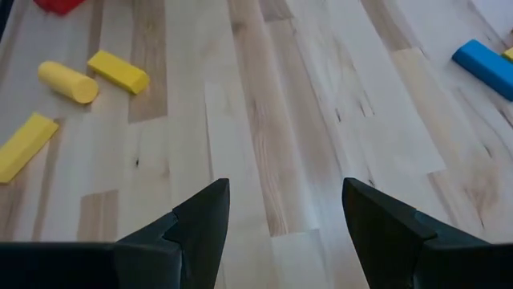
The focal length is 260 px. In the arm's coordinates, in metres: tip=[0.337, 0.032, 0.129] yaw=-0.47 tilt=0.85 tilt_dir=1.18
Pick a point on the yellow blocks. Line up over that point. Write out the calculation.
Yellow blocks: pixel (118, 71)
Where the gripper would land: (287, 238)
Offset right in the picture ≈ -0.185 m
Offset up in the picture ≈ 0.182 m
Picture right, in the arm's axes = (cos(yaw), sin(yaw)) = (cos(-0.47), sin(-0.47)) = (0.892, -0.453)
Picture up, in the arm's axes = (-sin(yaw), cos(yaw)) = (0.453, 0.892)
Move = offset right × picture right + offset up × picture up = -0.185 × (0.892, -0.453) + 0.182 × (0.453, 0.892) = (-0.083, 0.246) m
Goal = tip + move = (0.337, 0.032) + (-0.083, 0.246) = (0.254, 0.278) m
Distance to move = √((-0.083)² + 0.246²) = 0.260 m
Lined up to begin with (within 0.02 m)? 0.260 ≥ 0.02, so no
